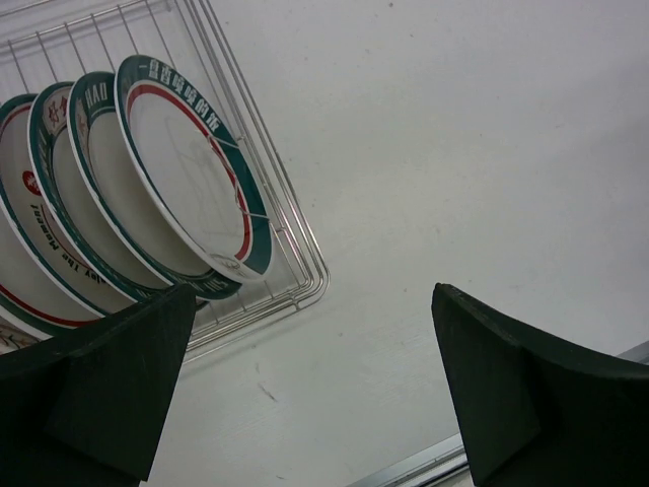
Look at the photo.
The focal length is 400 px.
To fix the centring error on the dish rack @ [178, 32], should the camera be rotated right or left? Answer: left
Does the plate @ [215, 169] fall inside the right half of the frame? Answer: no
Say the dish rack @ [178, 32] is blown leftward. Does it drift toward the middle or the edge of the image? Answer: the edge
